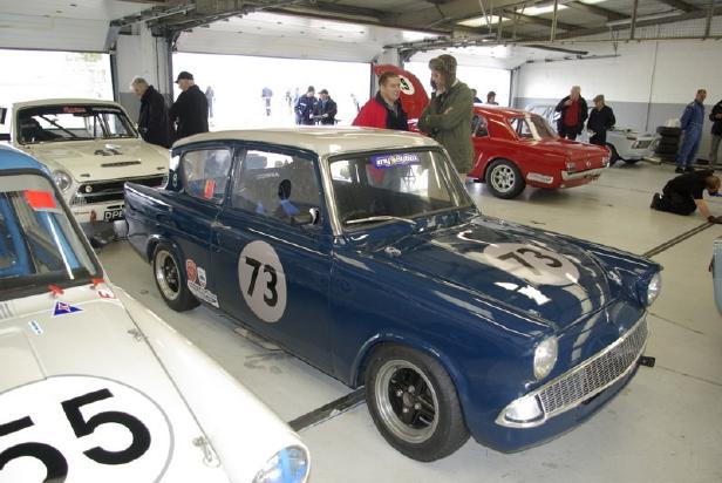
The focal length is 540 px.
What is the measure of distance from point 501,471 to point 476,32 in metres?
15.7

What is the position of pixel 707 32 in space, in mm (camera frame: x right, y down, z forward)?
(6698, -4046, 10430)

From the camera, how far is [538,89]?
2077 centimetres

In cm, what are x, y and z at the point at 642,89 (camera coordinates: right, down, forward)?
(902, -485, 1725)

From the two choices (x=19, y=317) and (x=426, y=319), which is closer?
(x=19, y=317)

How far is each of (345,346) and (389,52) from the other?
50.2 ft

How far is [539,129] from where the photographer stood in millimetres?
9516

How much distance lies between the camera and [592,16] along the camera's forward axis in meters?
16.0

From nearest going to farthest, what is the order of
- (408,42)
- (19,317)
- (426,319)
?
(19,317) < (426,319) < (408,42)

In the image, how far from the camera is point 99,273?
2377 mm

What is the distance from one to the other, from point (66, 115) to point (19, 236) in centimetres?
539

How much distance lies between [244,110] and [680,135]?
41.8ft

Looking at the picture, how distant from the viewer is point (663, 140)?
14805 mm

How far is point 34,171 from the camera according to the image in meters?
2.37

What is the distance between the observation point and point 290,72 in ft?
52.6

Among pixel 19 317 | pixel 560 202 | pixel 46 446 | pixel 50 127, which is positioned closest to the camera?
pixel 46 446

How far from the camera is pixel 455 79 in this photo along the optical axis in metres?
5.21

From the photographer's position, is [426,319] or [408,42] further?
[408,42]

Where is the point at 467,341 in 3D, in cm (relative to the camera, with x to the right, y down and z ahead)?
(46, 43, 233)

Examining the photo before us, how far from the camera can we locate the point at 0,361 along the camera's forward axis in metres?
1.83

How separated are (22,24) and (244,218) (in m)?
9.54

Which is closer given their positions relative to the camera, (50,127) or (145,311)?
(145,311)

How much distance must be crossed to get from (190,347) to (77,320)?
1.45 ft
